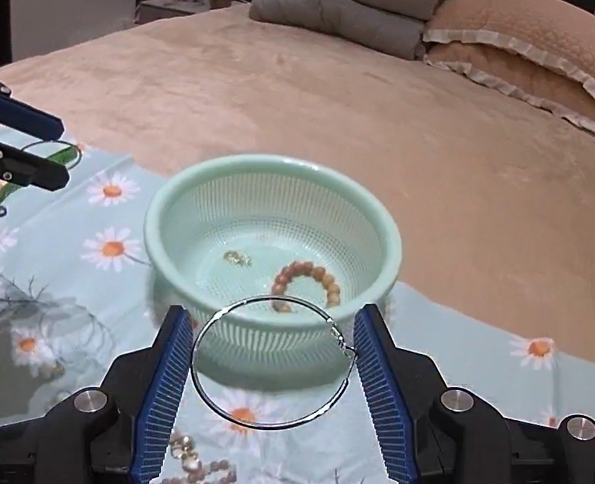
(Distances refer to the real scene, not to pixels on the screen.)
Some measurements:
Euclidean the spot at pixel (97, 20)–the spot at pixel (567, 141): 2200mm.
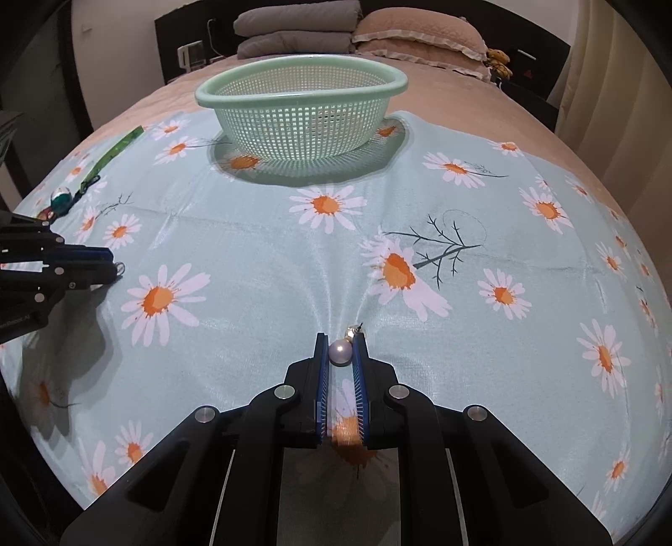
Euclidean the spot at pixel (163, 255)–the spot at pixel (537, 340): 254mm.
